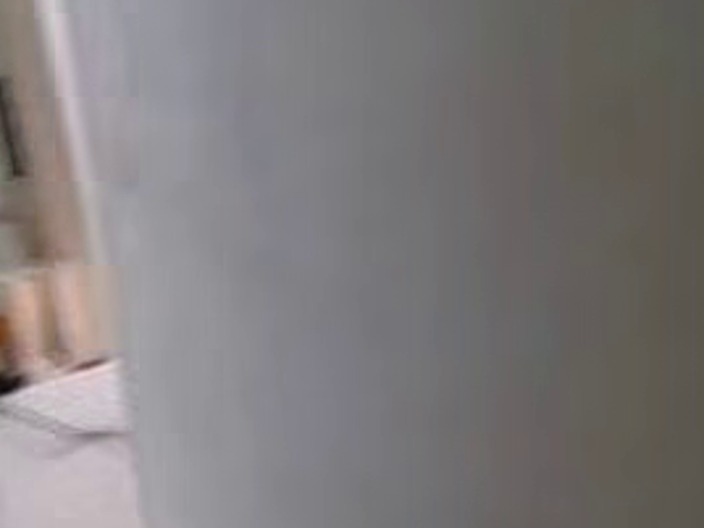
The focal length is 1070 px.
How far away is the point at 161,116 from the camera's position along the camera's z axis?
0.05 m

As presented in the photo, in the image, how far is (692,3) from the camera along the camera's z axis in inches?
1.67

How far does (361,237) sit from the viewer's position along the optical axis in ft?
0.16

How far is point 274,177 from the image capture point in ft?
0.16

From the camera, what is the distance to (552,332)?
4.6cm

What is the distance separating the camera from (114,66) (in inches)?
2.16

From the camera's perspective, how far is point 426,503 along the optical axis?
0.05 meters

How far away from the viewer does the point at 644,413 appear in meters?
0.05

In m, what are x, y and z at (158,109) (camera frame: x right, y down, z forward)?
(-0.009, -0.007, 0.053)

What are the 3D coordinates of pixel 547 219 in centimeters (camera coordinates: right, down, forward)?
(0.8, -0.2, 4.5)

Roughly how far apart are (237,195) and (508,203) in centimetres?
1.3

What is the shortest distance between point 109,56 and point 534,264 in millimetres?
25

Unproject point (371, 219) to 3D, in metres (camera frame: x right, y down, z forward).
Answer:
(0.001, -0.002, 0.048)

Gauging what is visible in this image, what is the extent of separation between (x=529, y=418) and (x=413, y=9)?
0.061 feet

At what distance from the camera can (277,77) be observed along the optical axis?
4.8 cm
